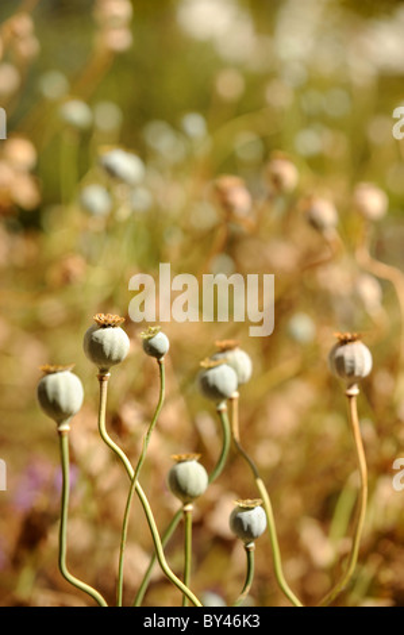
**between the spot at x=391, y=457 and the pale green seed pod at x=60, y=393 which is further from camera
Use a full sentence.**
Of the spot at x=391, y=457 and the pale green seed pod at x=60, y=393, the more distant from the viewpoint is the spot at x=391, y=457.

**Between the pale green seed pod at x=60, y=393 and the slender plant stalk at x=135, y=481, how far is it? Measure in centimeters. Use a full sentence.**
The distance of the slender plant stalk at x=135, y=481 from the pale green seed pod at x=60, y=393 is about 7.9 cm.

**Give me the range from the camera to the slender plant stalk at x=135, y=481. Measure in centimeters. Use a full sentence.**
From the look of it, the slender plant stalk at x=135, y=481 is 71.6 cm from the camera.

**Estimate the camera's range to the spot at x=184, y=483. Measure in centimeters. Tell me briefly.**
The spot at x=184, y=483 sits 76.5 cm from the camera.

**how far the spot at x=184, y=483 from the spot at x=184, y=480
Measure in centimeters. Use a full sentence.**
Going straight from the spot at x=184, y=483 to the spot at x=184, y=480 covers 0.2 cm.

